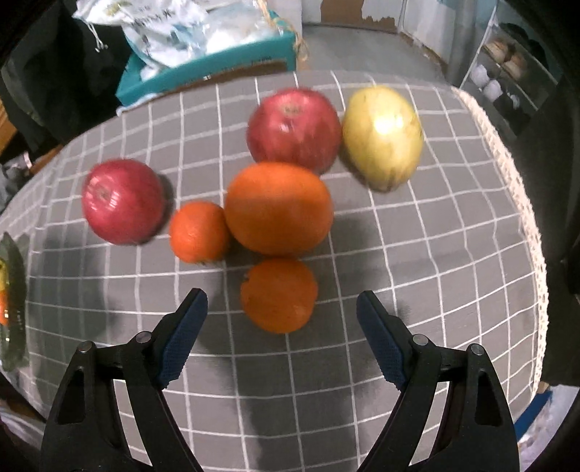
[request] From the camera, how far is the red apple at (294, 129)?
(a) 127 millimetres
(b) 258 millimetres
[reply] a
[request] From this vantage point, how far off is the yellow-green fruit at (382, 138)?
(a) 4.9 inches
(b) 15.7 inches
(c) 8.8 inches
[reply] a
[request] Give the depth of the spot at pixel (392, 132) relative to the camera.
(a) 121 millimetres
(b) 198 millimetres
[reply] a
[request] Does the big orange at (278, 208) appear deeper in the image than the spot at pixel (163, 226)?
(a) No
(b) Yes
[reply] a
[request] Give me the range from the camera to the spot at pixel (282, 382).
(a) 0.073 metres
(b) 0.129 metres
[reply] b
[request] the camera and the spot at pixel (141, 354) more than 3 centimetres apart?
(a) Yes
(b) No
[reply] a
